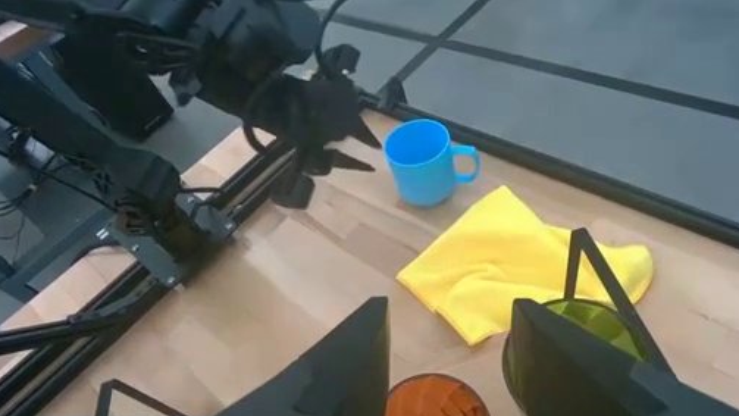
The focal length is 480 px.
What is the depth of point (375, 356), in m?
0.079
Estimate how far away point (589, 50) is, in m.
2.355
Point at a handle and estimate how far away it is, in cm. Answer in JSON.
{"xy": [462, 180], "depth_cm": 68.7}
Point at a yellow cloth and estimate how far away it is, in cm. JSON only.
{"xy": [494, 262], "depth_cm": 57.3}
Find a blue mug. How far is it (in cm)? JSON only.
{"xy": [419, 149], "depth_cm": 66.2}
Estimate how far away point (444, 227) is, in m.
0.647
